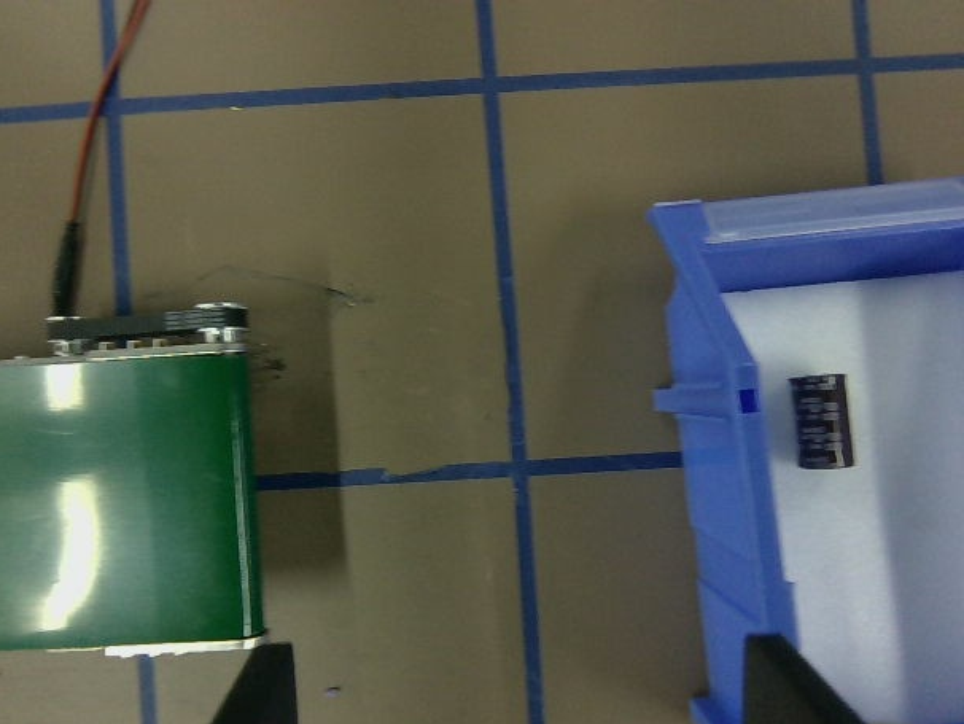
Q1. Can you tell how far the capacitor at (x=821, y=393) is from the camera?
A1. 41.5 cm

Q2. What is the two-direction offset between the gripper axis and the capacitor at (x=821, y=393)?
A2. 19.2 cm right / 2.8 cm up

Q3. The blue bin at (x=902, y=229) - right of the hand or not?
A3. Yes

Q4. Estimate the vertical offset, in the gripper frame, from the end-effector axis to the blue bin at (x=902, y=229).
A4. 11.9 cm up

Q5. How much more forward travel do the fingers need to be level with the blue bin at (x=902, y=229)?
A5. 25.4 cm

